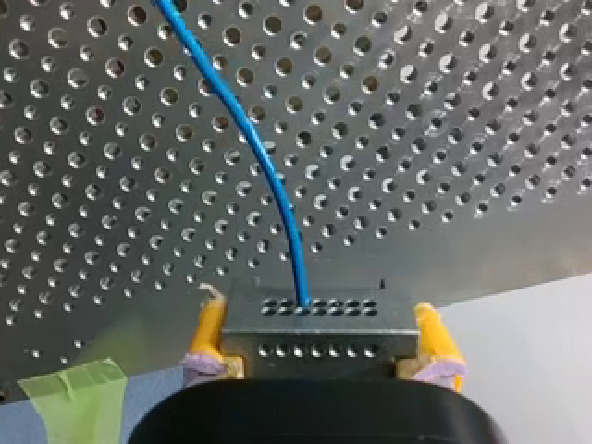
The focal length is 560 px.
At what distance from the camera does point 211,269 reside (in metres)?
0.34

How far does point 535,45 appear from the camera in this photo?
27.4 centimetres

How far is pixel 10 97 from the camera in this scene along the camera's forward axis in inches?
11.23

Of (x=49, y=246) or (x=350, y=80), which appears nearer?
(x=350, y=80)

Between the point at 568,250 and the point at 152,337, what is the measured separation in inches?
10.60

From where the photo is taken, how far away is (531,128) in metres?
0.30

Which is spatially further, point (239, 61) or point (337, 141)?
point (337, 141)

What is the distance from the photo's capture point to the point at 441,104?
0.947 ft

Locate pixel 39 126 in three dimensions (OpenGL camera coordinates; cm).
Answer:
(-13.1, 4.9, -29.1)

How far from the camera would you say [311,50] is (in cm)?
27.4

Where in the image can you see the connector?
(317, 313)

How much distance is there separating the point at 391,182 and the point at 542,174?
0.278ft

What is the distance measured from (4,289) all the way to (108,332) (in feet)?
0.22

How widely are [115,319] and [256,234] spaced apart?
0.11 meters

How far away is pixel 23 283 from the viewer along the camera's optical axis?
341 millimetres

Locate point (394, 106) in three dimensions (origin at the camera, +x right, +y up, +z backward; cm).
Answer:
(5.1, 6.0, -28.9)

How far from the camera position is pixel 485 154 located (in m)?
0.30
